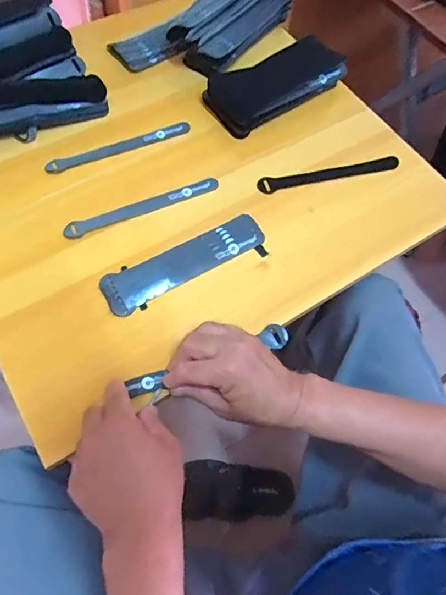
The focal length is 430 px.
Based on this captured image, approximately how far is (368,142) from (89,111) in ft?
1.291

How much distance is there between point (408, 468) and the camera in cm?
39.0

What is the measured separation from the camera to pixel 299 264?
20.63 inches

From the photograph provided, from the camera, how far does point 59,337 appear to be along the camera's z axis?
459 millimetres

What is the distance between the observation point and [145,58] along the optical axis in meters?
0.666

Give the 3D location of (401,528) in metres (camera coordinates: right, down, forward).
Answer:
(0.188, 0.244, 0.459)

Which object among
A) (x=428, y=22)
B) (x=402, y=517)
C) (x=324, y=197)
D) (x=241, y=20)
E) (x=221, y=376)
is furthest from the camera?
(x=428, y=22)

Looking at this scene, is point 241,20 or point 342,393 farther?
point 241,20

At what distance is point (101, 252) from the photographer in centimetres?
50.1

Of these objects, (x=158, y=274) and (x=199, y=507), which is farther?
(x=199, y=507)

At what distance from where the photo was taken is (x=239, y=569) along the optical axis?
0.470 meters

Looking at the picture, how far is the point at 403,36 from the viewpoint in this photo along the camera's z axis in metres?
0.791

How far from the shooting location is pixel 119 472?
0.334 m

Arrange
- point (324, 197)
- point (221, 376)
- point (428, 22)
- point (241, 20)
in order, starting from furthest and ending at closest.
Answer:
point (428, 22) > point (241, 20) > point (324, 197) > point (221, 376)

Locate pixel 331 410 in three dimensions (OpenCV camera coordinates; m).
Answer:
(0.101, 0.105, 0.403)

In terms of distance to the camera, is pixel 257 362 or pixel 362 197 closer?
pixel 257 362

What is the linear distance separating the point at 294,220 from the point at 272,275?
0.264 ft

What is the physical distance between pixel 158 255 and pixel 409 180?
1.160ft

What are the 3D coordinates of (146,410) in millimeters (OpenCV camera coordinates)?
(-72, 107, 412)

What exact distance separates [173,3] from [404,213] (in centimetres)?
55.6

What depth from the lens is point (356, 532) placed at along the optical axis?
469 millimetres

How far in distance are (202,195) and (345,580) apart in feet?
1.432

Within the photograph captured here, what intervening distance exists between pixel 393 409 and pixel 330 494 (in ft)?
0.603
